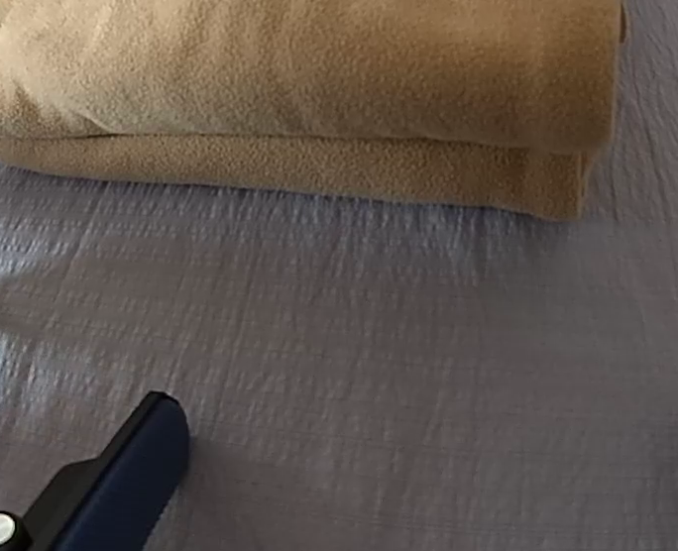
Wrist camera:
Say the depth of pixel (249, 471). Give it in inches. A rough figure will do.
4 inches

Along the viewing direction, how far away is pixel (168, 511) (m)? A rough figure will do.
0.11 meters

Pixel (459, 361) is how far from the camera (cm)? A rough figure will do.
12 centimeters

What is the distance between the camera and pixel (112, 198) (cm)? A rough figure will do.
16 centimeters

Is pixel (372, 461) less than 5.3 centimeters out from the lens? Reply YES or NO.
NO

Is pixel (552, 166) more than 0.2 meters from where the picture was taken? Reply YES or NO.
NO

